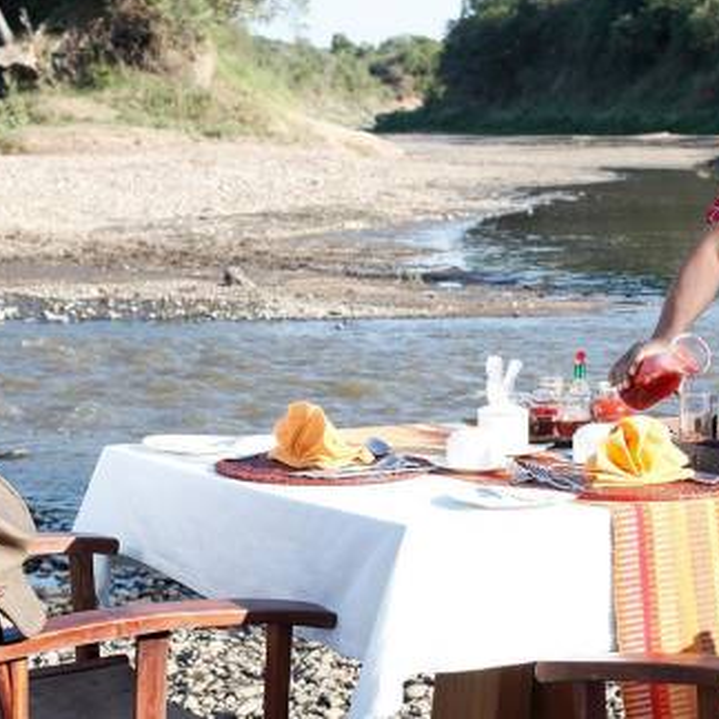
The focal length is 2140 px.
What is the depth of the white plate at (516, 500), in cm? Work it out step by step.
Opposite edges: (449, 499), (568, 499)
Actual size ~ 18.5 cm
Apparent size = 568 - 449 = 119 px
Distance = focal length * actual size / apparent size = 2140 * 18.5 / 119 = 332.7 cm
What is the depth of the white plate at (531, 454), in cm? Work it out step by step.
Opposite edges: (434, 468), (554, 458)
Actual size ~ 20.7 cm
Apparent size = sqrt((554 - 434)**2 + (468 - 458)**2) = 120 px
Distance = focal length * actual size / apparent size = 2140 * 20.7 / 120 = 369.1 cm
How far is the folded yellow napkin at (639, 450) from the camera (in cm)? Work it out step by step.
Opposite edges: (586, 464), (689, 461)
Actual size ~ 16.8 cm
Apparent size = sqrt((689 - 586)**2 + (464 - 461)**2) = 103 px
Distance = focal length * actual size / apparent size = 2140 * 16.8 / 103 = 349.0 cm
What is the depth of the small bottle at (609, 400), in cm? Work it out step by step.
Opposite edges: (590, 409), (634, 409)
Actual size ~ 8.0 cm
Apparent size = 634 - 590 = 44 px
Distance = focal length * actual size / apparent size = 2140 * 8.0 / 44 = 389.1 cm
